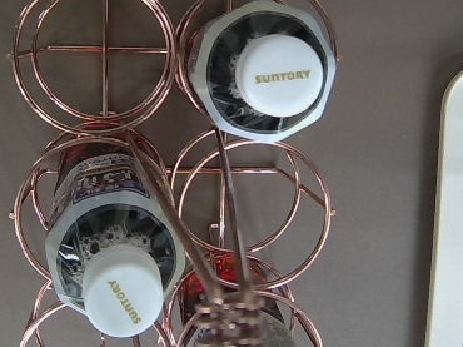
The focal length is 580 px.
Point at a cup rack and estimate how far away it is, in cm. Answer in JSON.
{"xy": [233, 307], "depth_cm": 16.6}
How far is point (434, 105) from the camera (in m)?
0.441
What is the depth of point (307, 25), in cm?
25.4
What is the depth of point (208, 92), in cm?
25.0
